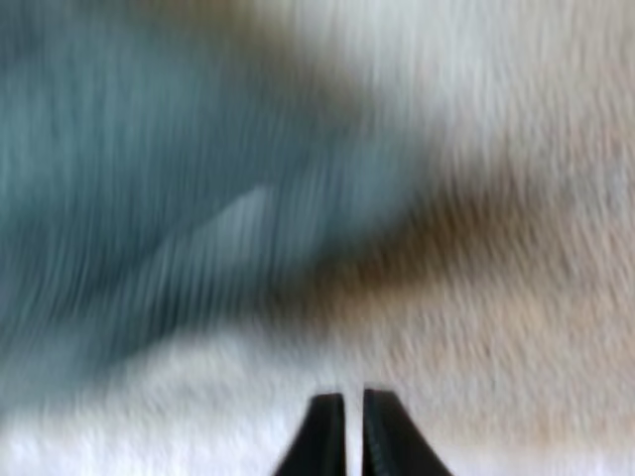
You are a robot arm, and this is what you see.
How far is the spot at (505, 239) located from the spot at (539, 285) (cm)? Reply in plain English.
Answer: Around 1.3 cm.
Range to the spot at (616, 380) (cm)? Reply in plain English.
Answer: 14.3 cm from the camera.
how far is it the spot at (442, 204) to the spot at (573, 22)
Report lengths in cm. Reply in plain English.
Answer: Around 4.3 cm.
Find the distance between the spot at (539, 285) and the camera. Report lengths in cm. Reply in plain English.
Answer: About 13.7 cm from the camera.
So how far away from us is the spot at (442, 204) in this picture (cm)? Reply in plain English.
Answer: Around 13.3 cm.
What distance separates the spot at (322, 151) from the camera (cm)? Reply in plain English.
Answer: It's about 12.7 cm away.
